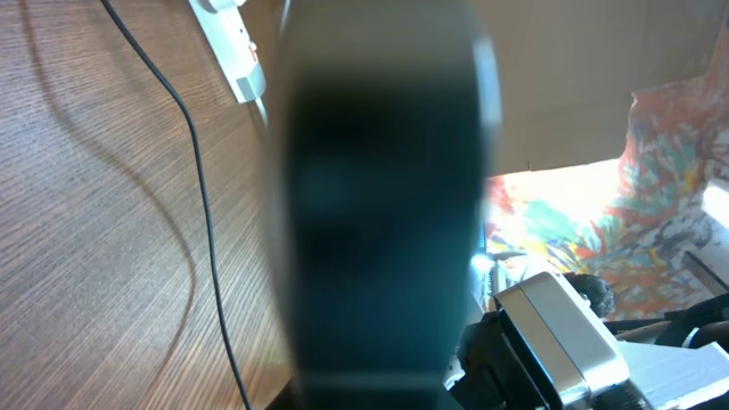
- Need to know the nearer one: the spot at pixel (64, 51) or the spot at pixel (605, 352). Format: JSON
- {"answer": "spot at pixel (605, 352)"}
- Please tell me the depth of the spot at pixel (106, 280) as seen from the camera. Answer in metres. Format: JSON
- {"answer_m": 0.238}
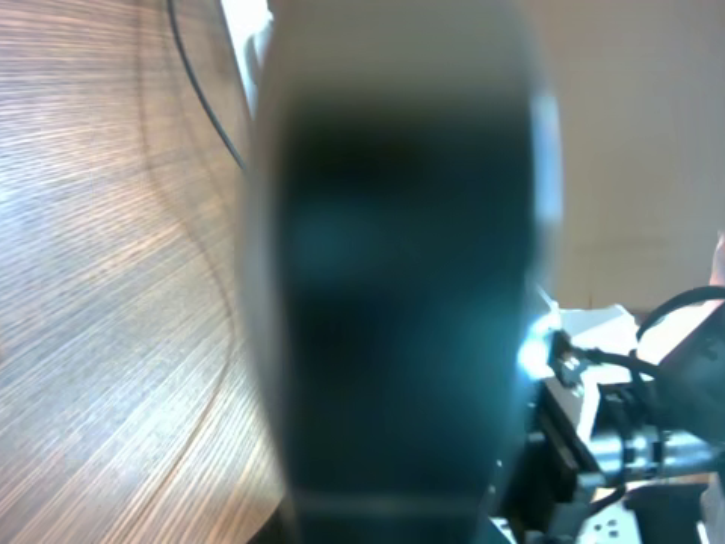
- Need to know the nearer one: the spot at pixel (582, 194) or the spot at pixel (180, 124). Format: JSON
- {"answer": "spot at pixel (180, 124)"}
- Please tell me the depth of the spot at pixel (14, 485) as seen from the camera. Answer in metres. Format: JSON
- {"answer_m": 0.226}
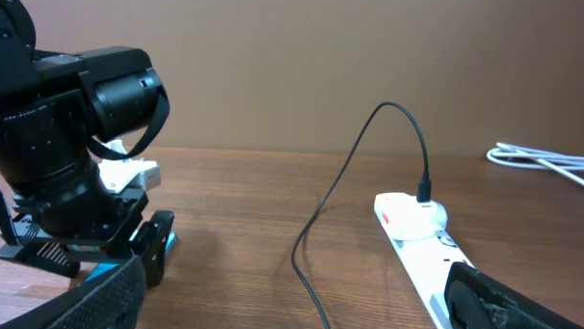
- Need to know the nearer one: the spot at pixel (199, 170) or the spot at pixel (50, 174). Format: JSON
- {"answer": "spot at pixel (50, 174)"}
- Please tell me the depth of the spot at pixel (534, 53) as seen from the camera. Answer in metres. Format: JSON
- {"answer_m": 0.526}
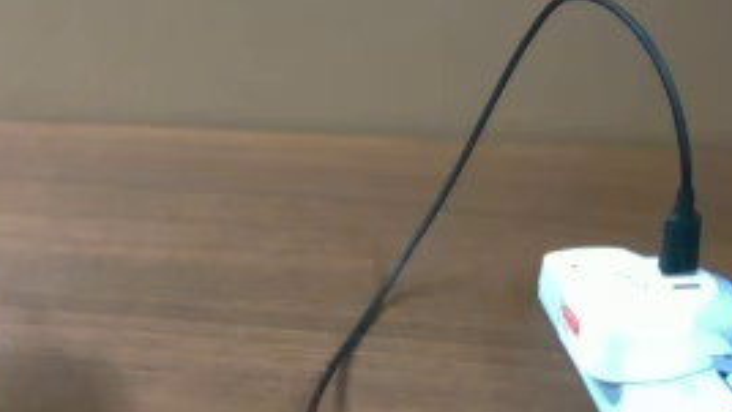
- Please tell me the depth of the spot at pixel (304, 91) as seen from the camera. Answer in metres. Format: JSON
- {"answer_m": 0.637}
